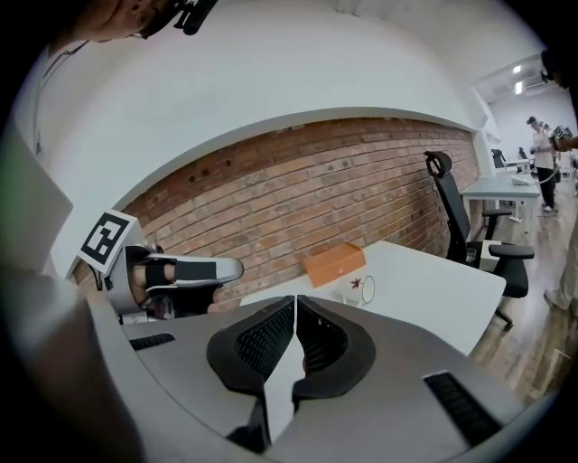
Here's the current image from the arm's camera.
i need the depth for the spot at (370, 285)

36.1 cm

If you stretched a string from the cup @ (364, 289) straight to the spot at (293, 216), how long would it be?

41.4 cm

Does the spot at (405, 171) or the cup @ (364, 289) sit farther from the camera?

The spot at (405, 171)

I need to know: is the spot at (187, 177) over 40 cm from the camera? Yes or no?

Yes

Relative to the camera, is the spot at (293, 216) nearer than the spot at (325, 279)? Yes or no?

No

